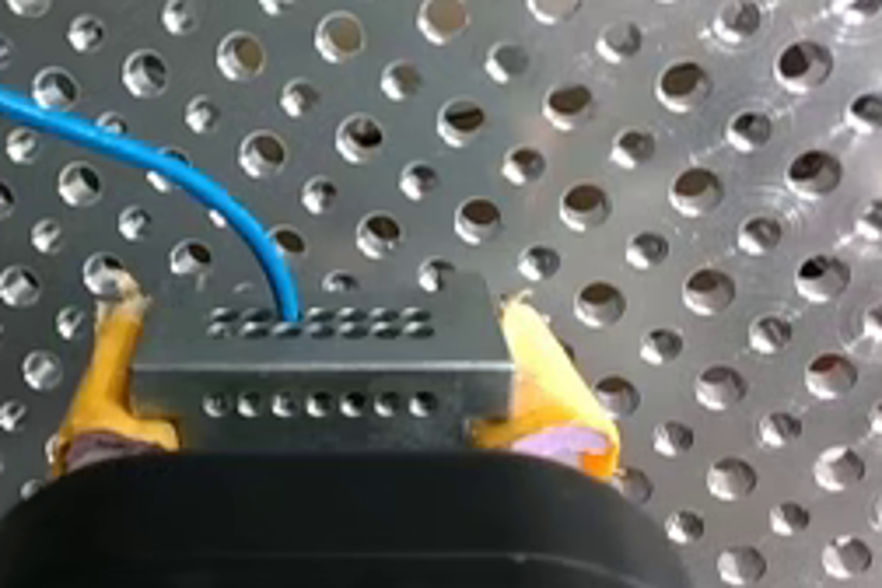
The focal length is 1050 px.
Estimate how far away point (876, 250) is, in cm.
19.5
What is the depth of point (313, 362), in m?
0.11
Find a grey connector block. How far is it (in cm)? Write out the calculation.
Location: (320, 383)
Opposite edges: (134, 387), (507, 355)
Apparent span = sqrt((507 - 134)**2 + (387 - 355)**2) = 374 px
Real span ~ 3.9 cm
Depth = focal length * real span / apparent span = 1050 * 3.9 / 374 = 10.9 cm
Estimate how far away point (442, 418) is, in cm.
11.1
